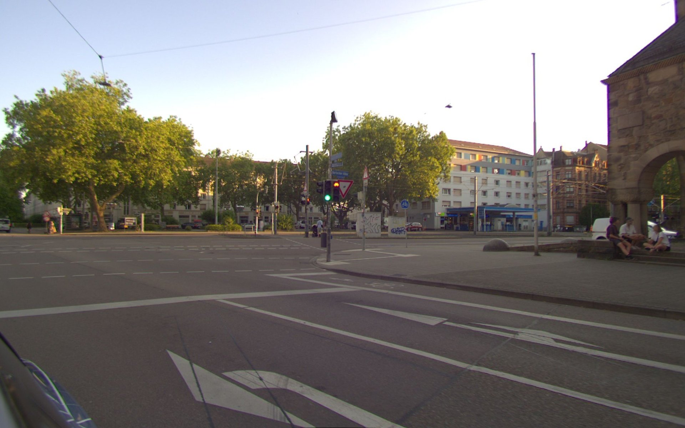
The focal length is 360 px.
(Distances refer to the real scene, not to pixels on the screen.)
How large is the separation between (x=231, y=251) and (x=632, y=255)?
658 inches

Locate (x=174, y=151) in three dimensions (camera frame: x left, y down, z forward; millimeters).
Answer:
(22660, -8226, 49466)

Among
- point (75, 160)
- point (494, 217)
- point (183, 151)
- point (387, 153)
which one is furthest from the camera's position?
point (494, 217)

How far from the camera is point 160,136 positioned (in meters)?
48.4

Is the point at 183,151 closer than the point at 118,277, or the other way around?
the point at 118,277

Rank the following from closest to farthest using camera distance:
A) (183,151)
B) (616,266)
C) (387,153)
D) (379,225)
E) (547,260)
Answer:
(616,266) → (547,260) → (379,225) → (183,151) → (387,153)

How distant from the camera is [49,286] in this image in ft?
26.6

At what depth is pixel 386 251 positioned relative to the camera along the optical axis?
19007mm

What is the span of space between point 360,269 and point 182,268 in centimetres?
578

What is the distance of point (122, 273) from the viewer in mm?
10373

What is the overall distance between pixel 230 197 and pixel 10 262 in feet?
210

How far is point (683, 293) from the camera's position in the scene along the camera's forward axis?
6.85 metres

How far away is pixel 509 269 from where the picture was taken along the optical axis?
10.3 meters

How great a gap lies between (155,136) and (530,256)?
4618 cm

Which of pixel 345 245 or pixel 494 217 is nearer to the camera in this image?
pixel 345 245

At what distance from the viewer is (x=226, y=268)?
39.8ft

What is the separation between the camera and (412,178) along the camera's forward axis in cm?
5594

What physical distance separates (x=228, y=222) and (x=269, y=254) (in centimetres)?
3725

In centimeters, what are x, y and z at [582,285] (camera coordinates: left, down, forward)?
(-536, 156, 778)

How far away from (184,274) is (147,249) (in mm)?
10328

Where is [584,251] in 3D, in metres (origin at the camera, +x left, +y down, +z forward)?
(-8.92, 1.35, 12.83)

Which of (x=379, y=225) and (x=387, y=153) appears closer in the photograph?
(x=379, y=225)

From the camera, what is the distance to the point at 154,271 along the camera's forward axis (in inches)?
431
